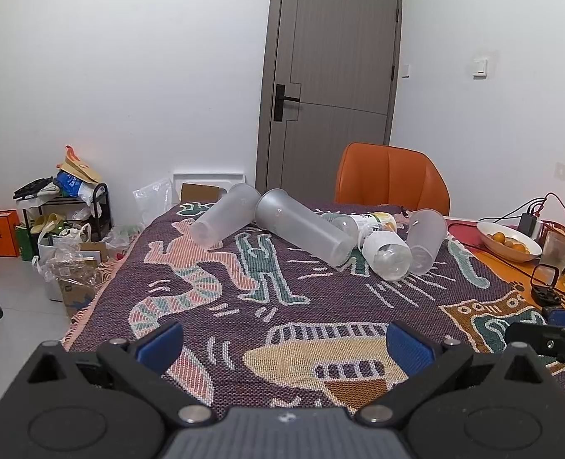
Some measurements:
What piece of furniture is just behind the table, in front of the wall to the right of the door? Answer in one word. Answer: Chair
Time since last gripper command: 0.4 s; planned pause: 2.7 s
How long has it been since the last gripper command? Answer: 0.4 s
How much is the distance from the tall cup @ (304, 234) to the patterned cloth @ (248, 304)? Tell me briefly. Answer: About 17.6 cm apart.
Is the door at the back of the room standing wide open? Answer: No, the door at the back of the room is closed.
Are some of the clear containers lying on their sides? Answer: Yes, some are.
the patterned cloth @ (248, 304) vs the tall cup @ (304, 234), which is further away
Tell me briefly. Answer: The farther one is the tall cup.
